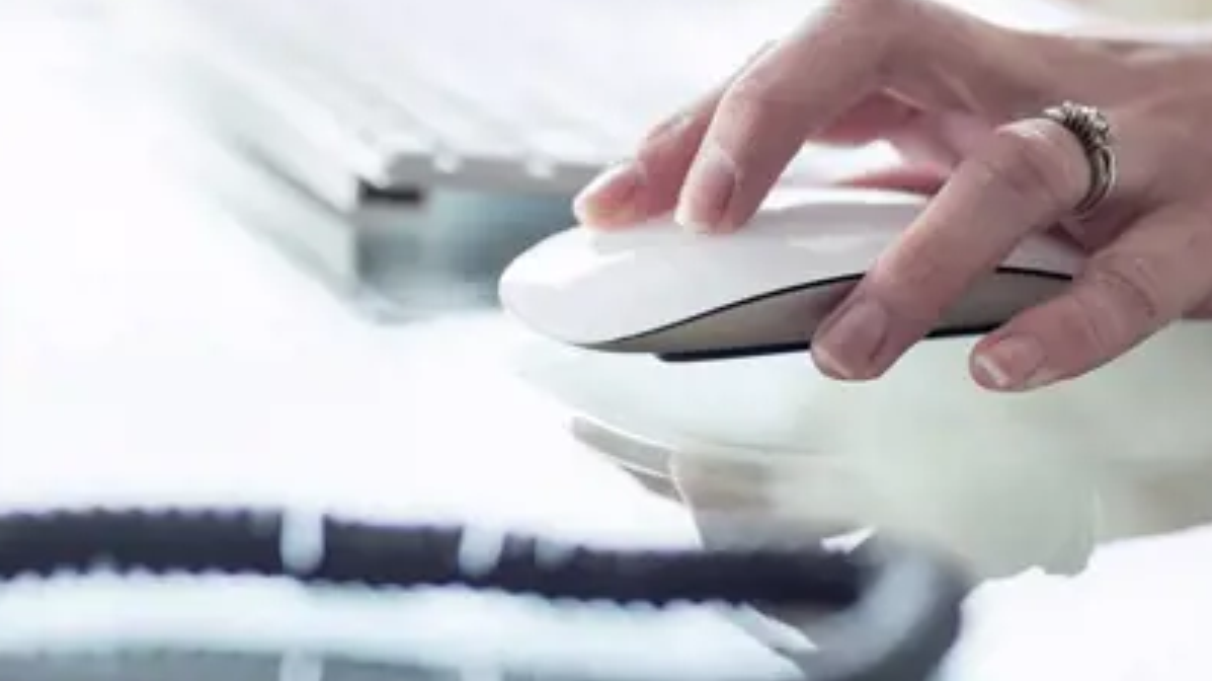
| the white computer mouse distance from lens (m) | 0.724 |
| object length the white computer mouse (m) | 0.108 |
